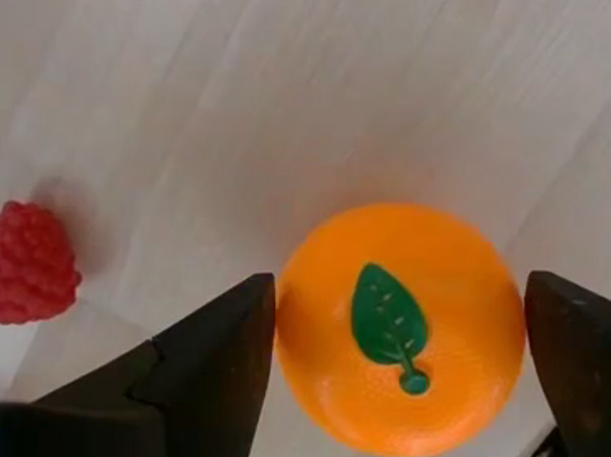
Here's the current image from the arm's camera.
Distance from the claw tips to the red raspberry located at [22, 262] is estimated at 8 cm.
